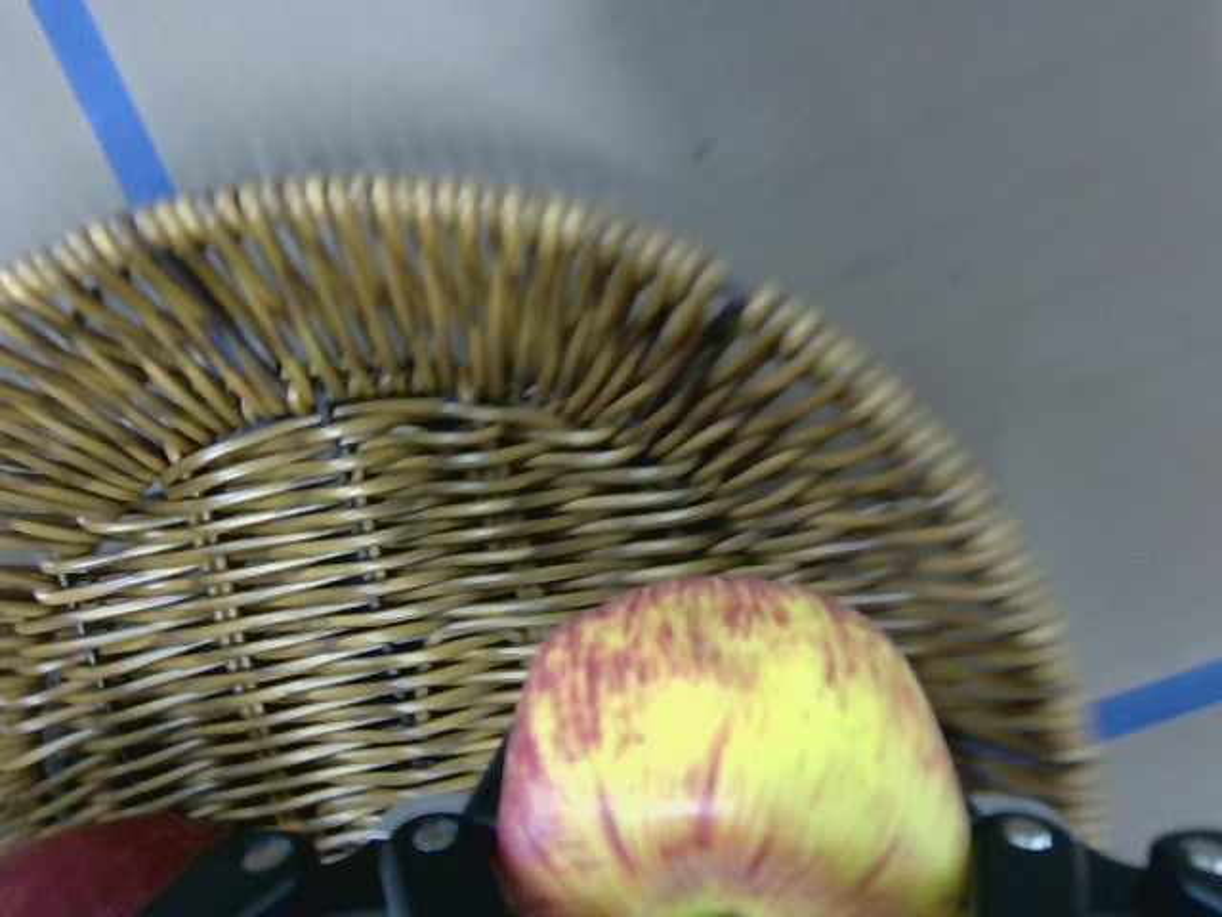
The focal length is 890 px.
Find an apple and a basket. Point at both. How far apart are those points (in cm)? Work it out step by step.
Apple: at (728, 746), depth ≈ 10.8 cm
Basket: at (340, 430), depth ≈ 17.2 cm
Difference in the image plane ≈ 7.8 cm
Depth difference = 17.2 − 10.8 = 6.4 cm
Distance = √(difference in the image plane² + depth difference²) = √(7.8² + 6.4²) = 10.1 cm
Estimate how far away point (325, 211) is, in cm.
13.4
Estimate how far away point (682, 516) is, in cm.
17.4
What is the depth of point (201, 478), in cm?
17.3
